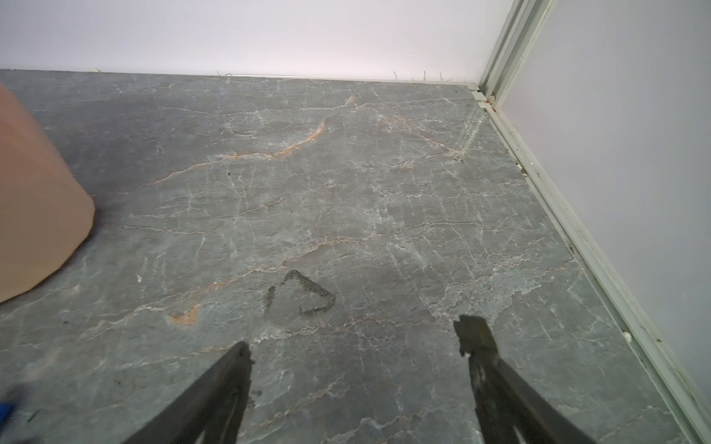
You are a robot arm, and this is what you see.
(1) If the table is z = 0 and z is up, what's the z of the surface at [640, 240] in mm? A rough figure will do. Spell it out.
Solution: Twenty-two millimetres.
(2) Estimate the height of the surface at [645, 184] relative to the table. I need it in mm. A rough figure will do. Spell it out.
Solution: Forty-nine millimetres.
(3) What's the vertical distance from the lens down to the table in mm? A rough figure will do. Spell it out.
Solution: One hundred seventy-eight millimetres.
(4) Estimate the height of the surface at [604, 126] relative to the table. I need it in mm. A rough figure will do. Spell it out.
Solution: Fifty-three millimetres.
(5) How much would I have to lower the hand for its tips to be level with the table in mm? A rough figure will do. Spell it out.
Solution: Seventy-three millimetres.
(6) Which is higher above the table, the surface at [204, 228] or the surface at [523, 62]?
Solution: The surface at [523, 62].
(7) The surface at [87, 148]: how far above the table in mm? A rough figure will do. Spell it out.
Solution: Zero millimetres.
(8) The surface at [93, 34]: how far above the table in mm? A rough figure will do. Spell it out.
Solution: Thirty-two millimetres.
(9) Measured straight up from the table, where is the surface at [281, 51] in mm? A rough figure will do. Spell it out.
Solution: Twenty-one millimetres.
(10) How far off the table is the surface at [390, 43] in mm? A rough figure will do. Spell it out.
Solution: Thirty-four millimetres.
